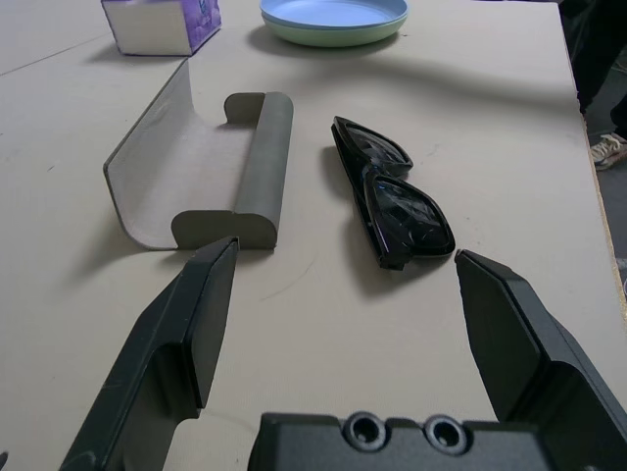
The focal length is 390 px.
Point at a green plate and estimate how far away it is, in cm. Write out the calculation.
Location: (293, 34)
Endpoints: (273, 32), (397, 31)
Span in pixels = sqrt((397 - 273)^2 + (32 - 31)^2) = 124 px
Actual span ≈ 15.2 cm
Distance from the camera = focal length * actual span / span in pixels = 390 * 15.2 / 124 = 47.8 cm
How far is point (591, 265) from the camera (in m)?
0.209
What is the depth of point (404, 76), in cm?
39.8
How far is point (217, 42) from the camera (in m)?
0.490
